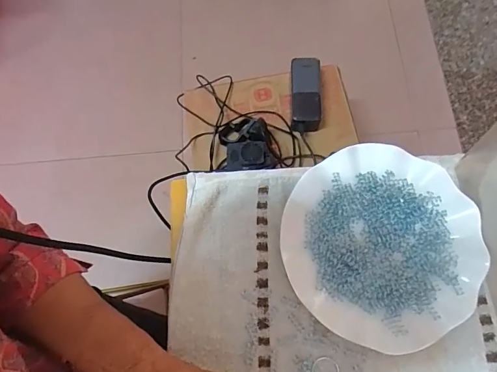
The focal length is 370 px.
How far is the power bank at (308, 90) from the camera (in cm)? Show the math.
Edges: (306, 57), (306, 132)
Actual size ≈ 14.0 cm
Apparent size = 132 - 57 = 75 px
Distance = focal length × actual size / apparent size = 370 × 14.0 / 75 = 69.1 cm
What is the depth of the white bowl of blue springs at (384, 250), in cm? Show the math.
Edges: (388, 144), (388, 354)
Actual size ≈ 20.2 cm
Apparent size = 354 - 144 = 210 px
Distance = focal length × actual size / apparent size = 370 × 20.2 / 210 = 35.6 cm
